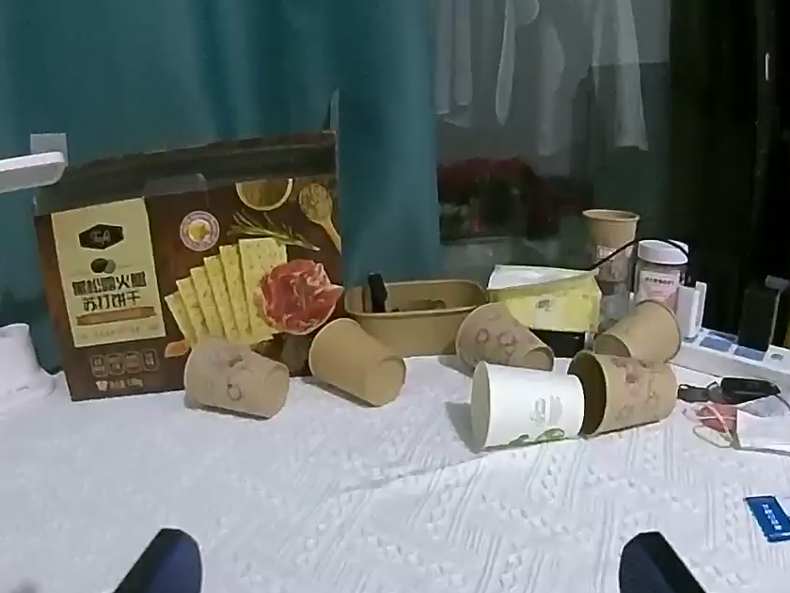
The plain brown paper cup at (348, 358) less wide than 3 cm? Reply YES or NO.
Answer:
NO
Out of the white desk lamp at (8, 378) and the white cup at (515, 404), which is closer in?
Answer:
white cup
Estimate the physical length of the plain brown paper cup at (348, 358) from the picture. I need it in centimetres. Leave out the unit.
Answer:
9.9
